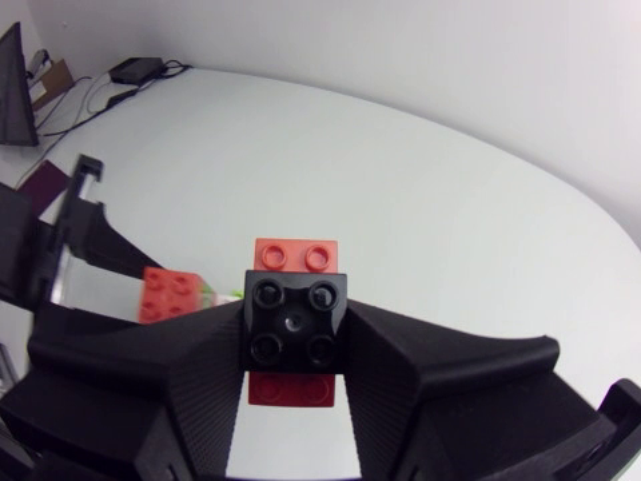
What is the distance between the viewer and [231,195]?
1.538ft

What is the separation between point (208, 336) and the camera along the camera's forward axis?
0.06 meters

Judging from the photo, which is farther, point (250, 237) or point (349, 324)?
point (250, 237)

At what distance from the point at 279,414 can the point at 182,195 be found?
0.38m

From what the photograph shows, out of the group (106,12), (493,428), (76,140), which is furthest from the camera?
(106,12)

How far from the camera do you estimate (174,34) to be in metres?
0.72

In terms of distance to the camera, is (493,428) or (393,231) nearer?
(493,428)

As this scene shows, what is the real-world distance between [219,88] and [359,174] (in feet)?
1.58

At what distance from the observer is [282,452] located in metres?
0.26

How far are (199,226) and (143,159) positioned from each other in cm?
25.7

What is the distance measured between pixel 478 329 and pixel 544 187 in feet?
1.14

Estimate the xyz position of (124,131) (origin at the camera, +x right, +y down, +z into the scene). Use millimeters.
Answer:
(-489, -271, 614)

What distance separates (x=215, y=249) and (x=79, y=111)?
2.918 feet

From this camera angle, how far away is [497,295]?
35.8cm

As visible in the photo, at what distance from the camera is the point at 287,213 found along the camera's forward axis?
0.45 metres

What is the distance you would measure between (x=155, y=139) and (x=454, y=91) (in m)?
0.65

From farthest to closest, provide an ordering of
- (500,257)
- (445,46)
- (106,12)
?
(106,12)
(445,46)
(500,257)

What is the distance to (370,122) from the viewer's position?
57.6 cm

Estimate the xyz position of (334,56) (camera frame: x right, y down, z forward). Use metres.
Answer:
(0.038, -0.409, 0.593)

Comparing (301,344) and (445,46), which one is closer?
(301,344)

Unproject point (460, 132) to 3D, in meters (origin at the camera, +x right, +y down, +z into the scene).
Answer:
(0.296, -0.220, 0.561)

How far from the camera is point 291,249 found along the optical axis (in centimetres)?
11.1

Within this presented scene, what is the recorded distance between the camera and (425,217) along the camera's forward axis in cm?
43.7
